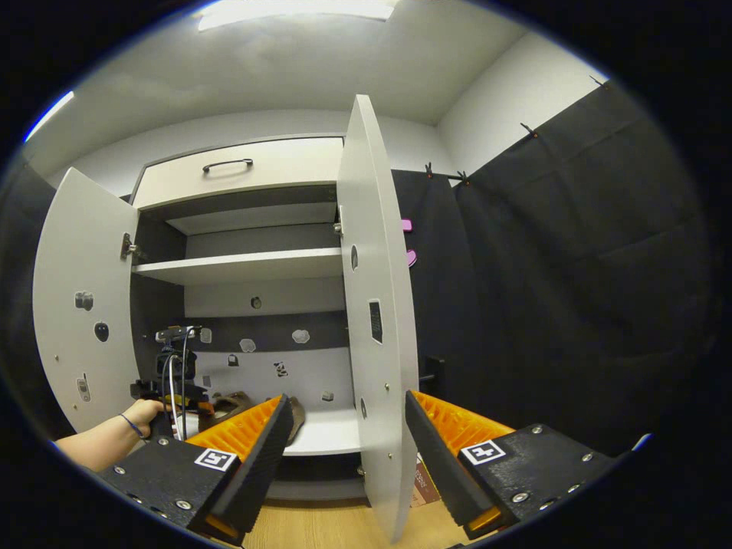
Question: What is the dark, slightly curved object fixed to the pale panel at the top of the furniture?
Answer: A handle.

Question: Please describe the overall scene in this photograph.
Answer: A white and dark grey cabinet stands with both of its doors open, revealing shelves and several stickers inside. A person's arm reaches in from the left, holding a black device with cables, while two orange and black gripper fingers extend into the foreground. Black fabric hangs on the wall to the right, and a light is visible on the ceiling.

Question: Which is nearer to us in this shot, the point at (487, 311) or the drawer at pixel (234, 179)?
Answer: the drawer at pixel (234, 179)

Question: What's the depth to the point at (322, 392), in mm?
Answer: 660 mm

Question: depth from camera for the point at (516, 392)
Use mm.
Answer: 771 mm

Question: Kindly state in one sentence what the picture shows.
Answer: The picture shows a wide-angle view of an open cabinet, with orange and black gripper fingers in front of it and a person's hand holding a device at the left.

